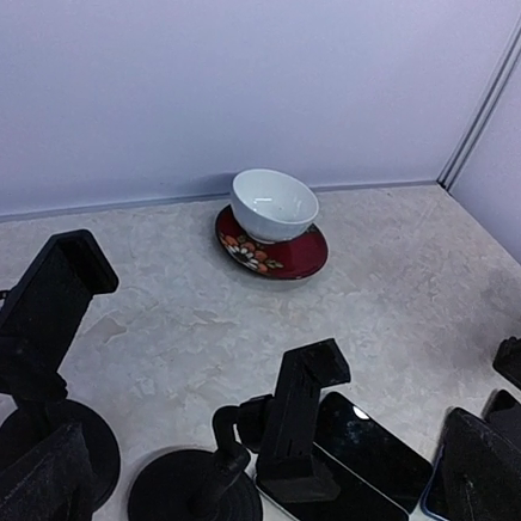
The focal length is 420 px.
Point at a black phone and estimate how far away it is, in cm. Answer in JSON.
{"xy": [349, 435], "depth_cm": 38.4}
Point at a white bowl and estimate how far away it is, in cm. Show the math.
Position in the image: (267, 200)
Opposite edges: (231, 205), (318, 205)
Size in pixels = 318 − 231 = 87 px
Actual size ≈ 12.0 cm
Distance from the camera = focal length × actual size ÷ size in pixels = 420 × 12.0 ÷ 87 = 57.9 cm
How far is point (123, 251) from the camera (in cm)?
50.5
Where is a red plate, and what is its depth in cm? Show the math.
Position in the image: (299, 257)
Opposite edges: (216, 234), (326, 259)
Size in pixels = √((326 − 216)² + (259 − 234)²) = 113 px
Actual size ≈ 15.2 cm
Distance from the camera = focal length × actual size ÷ size in pixels = 420 × 15.2 ÷ 113 = 56.5 cm
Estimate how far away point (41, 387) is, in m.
0.142
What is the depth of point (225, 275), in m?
0.523
